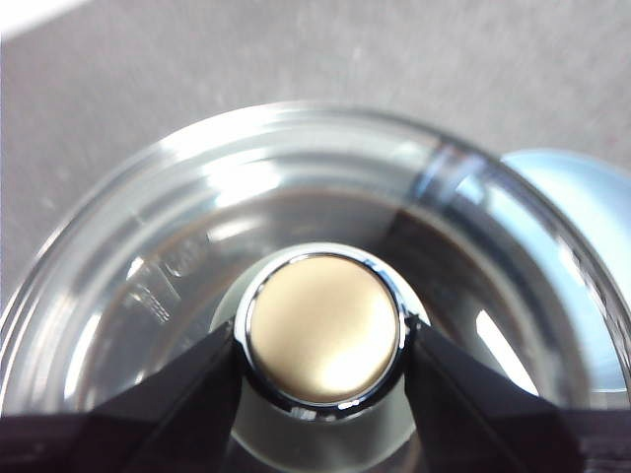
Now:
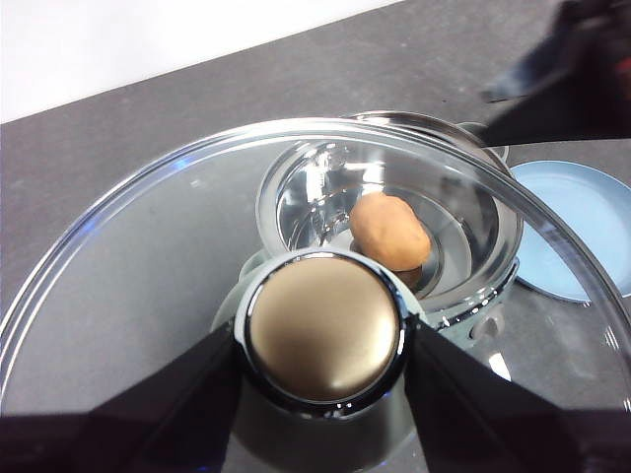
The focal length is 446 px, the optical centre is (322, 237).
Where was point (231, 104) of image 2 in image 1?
[0, 140]
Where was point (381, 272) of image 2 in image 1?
moved
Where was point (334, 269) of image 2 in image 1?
moved
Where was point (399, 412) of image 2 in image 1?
moved
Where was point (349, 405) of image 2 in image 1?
moved
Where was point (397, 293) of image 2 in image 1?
moved
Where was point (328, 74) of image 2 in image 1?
[153, 59]
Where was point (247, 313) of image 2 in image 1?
moved
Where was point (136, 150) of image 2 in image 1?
out of view
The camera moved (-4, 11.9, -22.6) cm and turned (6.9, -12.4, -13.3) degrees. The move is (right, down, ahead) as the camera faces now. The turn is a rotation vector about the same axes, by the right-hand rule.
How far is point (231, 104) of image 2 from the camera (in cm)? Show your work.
Match in image 1: (0, 140)
Lens distortion: small
Without the rotation = (0, 140) rotated by (-6.9, 12.4, 13.3) degrees = (154, 151)
Parallax in x = 154 - 231 = -77 px
Pixels from centre = 154 - 322 = -168 px
Depth = (focal length * move right - pixels from centre * move ahead) / parallax = (446 * (-4) - (-168) * (-22.6)) / (-77) = (-1784 - 3796.8) / (-77) = -5580.8 / (-77) = 72.5 cm
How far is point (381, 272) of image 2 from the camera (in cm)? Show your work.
Match in image 1: it moved, so can't triangulate
Estimated depth ~ 11.4 cm
